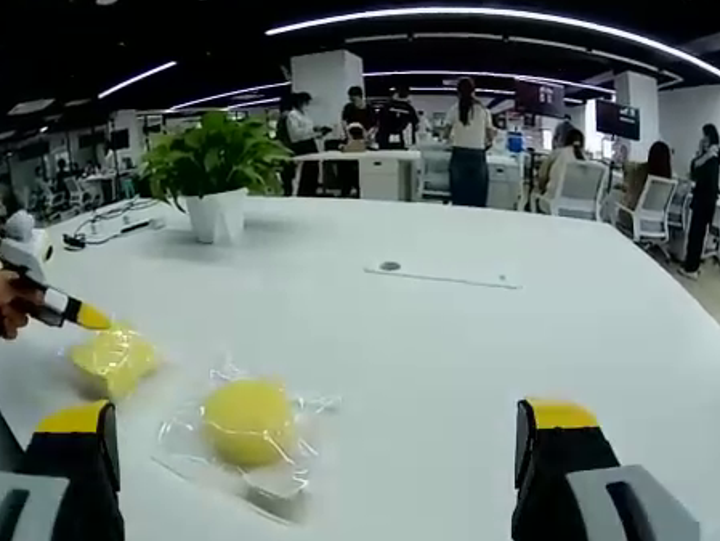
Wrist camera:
In camera coordinates, point 345,278 has a depth of 60 centimeters.
The z-distance from the camera to point 58,264 is 69 centimeters.
Measured from the camera, point 443,517 is 20 centimeters away.
Of point 507,432 and point 428,294, the one sitting further away is point 428,294.
